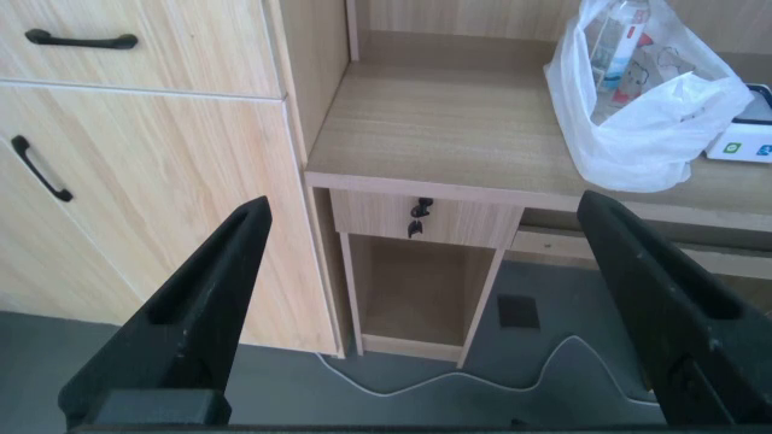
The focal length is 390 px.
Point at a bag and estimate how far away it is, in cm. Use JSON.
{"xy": [638, 109], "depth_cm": 42.8}
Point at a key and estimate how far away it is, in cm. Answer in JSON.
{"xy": [415, 220], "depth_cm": 54.0}
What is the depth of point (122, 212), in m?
0.585
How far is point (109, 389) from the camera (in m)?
0.066
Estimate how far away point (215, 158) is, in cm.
49.6
